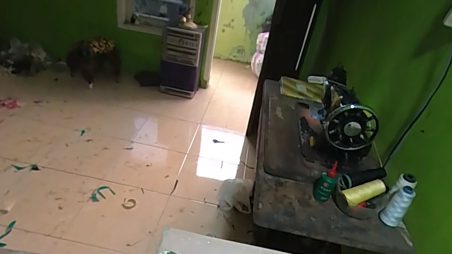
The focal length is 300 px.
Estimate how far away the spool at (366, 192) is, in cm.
75.4
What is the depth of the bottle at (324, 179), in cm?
77.6
